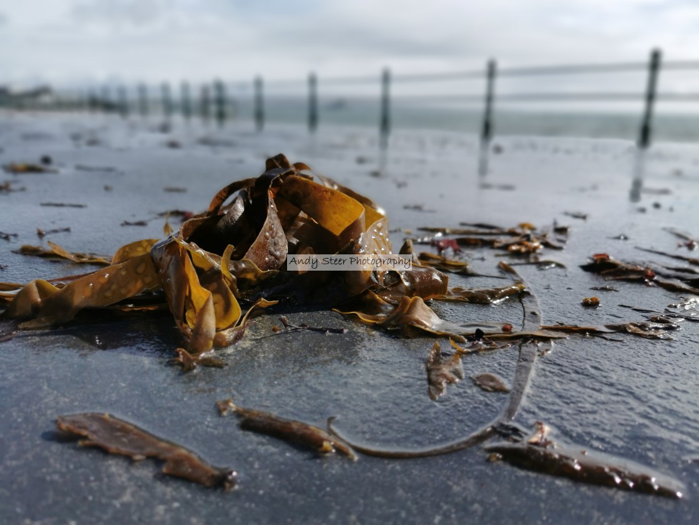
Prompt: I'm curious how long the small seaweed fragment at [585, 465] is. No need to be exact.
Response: 12 cm

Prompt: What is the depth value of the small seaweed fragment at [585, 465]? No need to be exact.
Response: 52 cm

